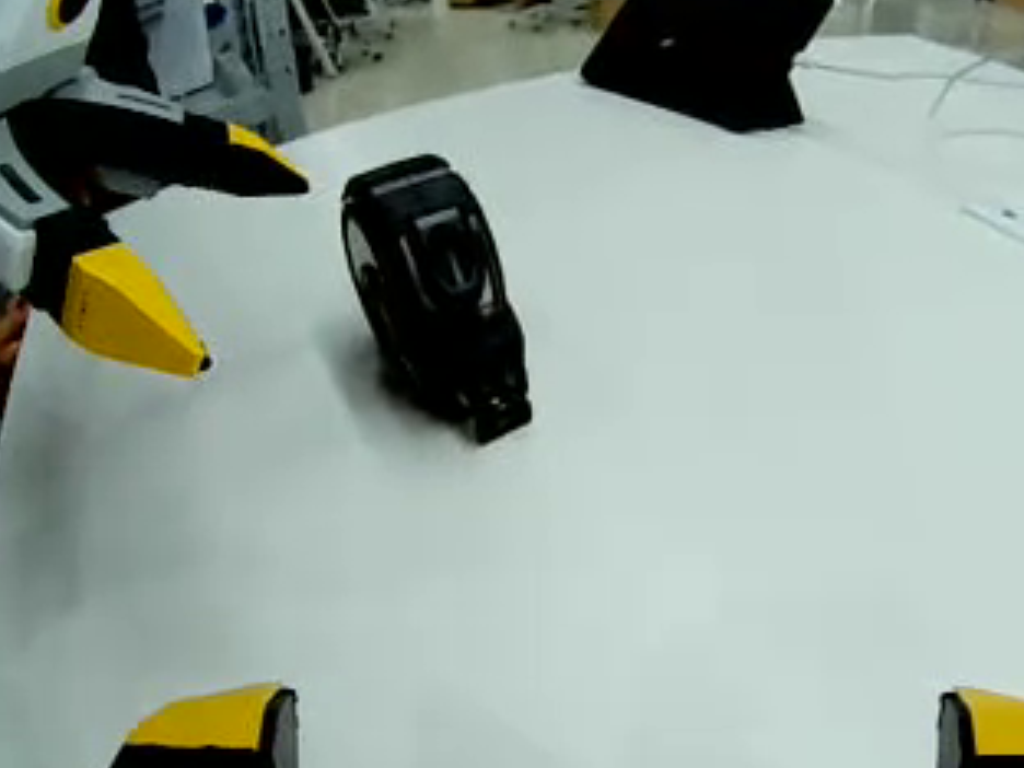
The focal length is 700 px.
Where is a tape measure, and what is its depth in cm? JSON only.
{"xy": [438, 287], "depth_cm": 23.7}
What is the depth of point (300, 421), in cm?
26.4
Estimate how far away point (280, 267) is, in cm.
37.3
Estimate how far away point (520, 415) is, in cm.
25.5
